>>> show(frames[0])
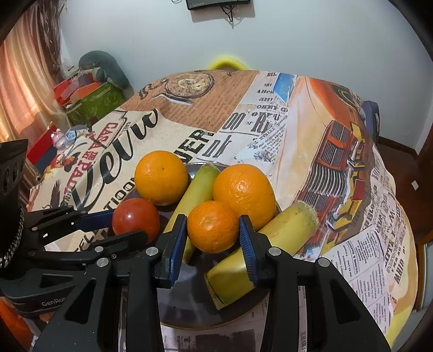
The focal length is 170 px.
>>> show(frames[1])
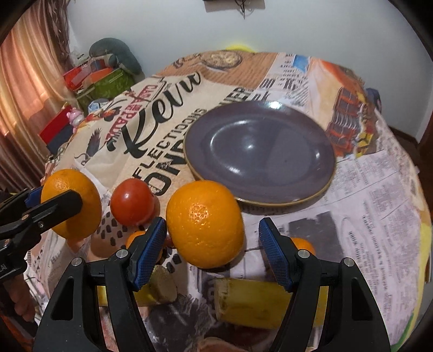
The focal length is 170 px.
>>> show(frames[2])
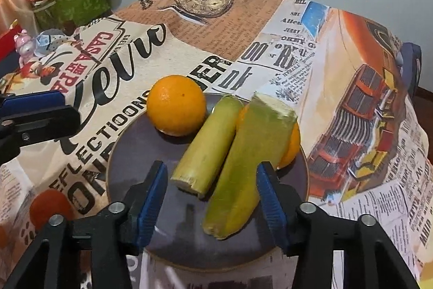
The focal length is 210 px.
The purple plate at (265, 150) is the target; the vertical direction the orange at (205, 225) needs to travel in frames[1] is up.
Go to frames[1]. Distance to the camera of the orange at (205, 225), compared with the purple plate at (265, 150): closer.
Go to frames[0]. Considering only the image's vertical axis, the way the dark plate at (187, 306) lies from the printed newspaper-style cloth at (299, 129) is down.
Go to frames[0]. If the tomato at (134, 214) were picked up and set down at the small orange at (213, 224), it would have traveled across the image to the right.
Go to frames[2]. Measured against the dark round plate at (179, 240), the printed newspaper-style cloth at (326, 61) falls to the right in the image.
